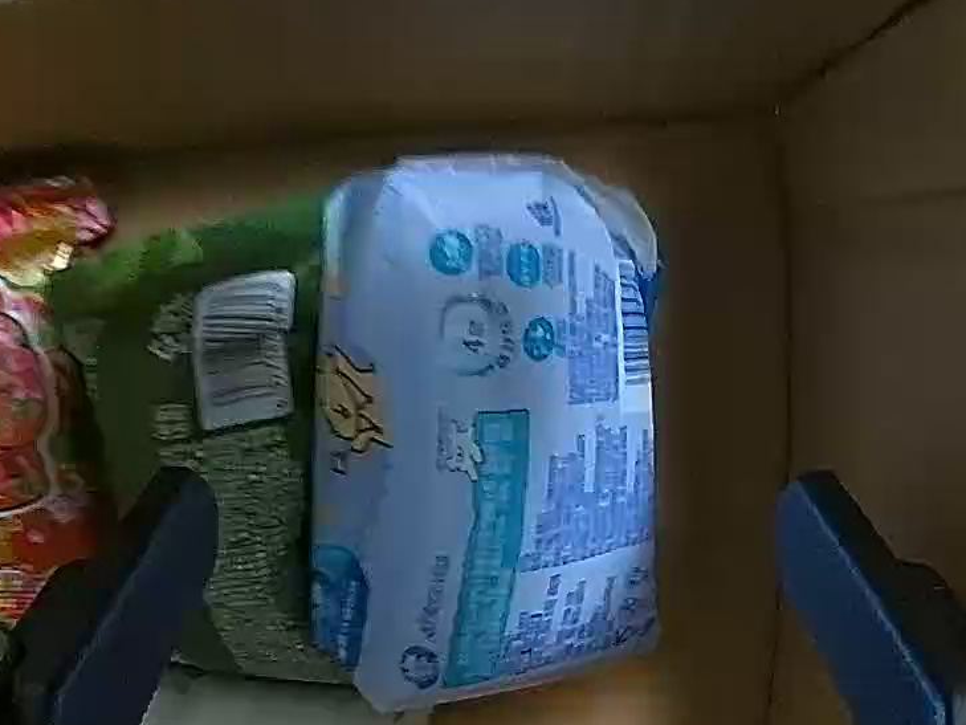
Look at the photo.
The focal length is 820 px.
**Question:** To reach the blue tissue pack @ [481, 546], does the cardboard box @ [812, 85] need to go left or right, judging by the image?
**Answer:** left

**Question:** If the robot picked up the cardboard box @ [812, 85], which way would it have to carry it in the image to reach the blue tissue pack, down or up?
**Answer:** down

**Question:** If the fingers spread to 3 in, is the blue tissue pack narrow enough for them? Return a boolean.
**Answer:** true

